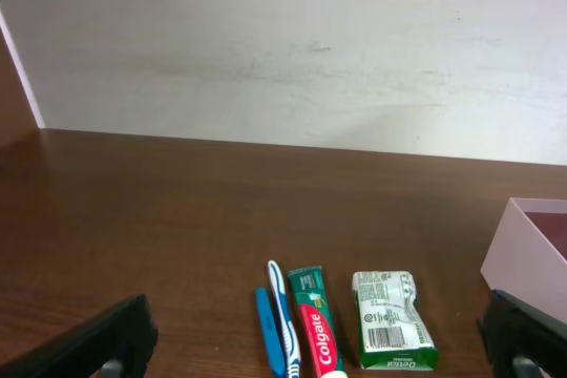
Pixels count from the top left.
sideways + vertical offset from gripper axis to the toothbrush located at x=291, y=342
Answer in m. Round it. The gripper should go 0.02 meters left and 0.15 meters down.
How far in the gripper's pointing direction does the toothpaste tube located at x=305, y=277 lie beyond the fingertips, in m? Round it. It's 0.19 meters.
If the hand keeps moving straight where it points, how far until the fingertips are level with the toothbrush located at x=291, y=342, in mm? Roughly 114 millimeters ahead of the tips.
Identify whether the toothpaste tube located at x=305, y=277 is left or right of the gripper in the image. I'd say left.
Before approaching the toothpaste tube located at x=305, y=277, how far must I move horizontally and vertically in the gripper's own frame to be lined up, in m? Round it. Go 0.02 meters left and 0.15 meters down.
